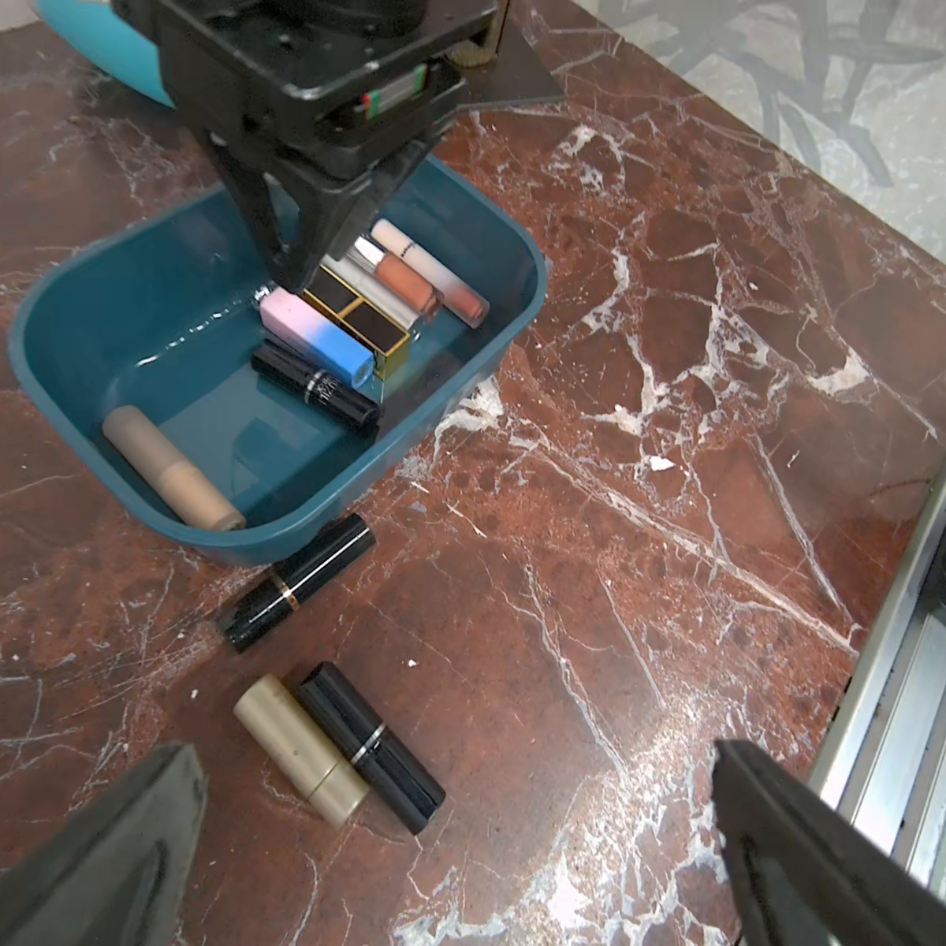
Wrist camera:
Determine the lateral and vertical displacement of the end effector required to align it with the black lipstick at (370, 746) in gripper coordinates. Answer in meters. 0.034 m to the left and 0.112 m down
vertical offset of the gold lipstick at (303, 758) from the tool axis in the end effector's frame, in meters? 0.111 m down
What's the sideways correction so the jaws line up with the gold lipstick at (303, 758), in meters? 0.062 m to the left
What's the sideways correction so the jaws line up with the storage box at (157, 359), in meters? 0.167 m to the left
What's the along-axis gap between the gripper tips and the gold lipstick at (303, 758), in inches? 3.3 in
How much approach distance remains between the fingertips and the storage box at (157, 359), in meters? 0.232 m
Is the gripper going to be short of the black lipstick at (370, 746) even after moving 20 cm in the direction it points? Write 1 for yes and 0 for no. 0
